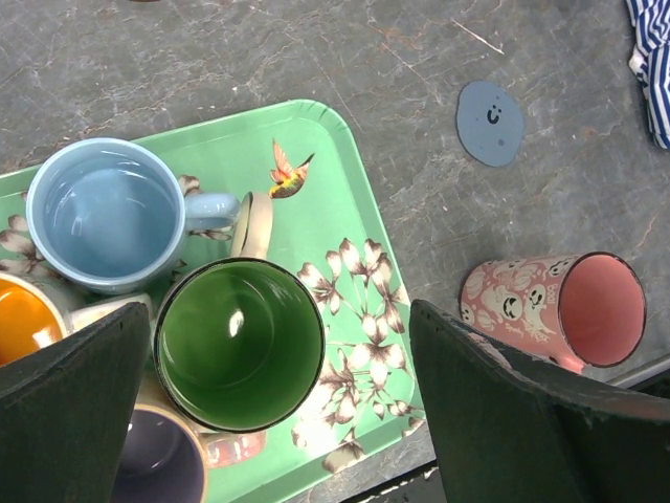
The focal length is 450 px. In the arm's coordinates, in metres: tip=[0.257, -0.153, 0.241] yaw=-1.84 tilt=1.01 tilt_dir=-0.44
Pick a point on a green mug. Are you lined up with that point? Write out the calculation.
Green mug: at (240, 327)
Going straight down, the gripper lands at: (208, 306)
Error right in the image ≈ 0.026 m
Error up in the image ≈ -0.017 m
Image right, in the arm's axes = (cos(yaw), sin(yaw)) = (cos(-1.84), sin(-1.84)) = (-0.266, -0.964)
Image up, in the arm's axes = (-sin(yaw), cos(yaw)) = (0.964, -0.266)
Move = error right · image right + error up · image up = 0.026 · (-0.266, -0.964) + (-0.017) · (0.964, -0.266) = (-0.023, -0.021) m
New position = tip + move = (0.257, -0.153) + (-0.023, -0.021) = (0.234, -0.174) m
Length of the move = √((-0.023)² + (-0.021)²) = 0.031 m
Lined up (within 0.02 m)? 0.031 ≥ 0.02, so no
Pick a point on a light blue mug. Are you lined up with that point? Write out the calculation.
Light blue mug: at (113, 217)
Going straight down, the gripper lands at: (208, 306)
Error right in the image ≈ -0.073 m
Error up in the image ≈ 0.069 m
Image right, in the arm's axes = (cos(yaw), sin(yaw)) = (cos(-1.84), sin(-1.84)) = (-0.266, -0.964)
Image up, in the arm's axes = (-sin(yaw), cos(yaw)) = (0.964, -0.266)
Move = error right · image right + error up · image up = -0.073 · (-0.266, -0.964) + 0.069 · (0.964, -0.266) = (0.086, 0.052) m
New position = tip + move = (0.257, -0.153) + (0.086, 0.052) = (0.343, -0.101) m
Length of the move = √(0.086² + 0.052²) = 0.100 m
Lined up (within 0.02 m)? 0.100 ≥ 0.02, so no
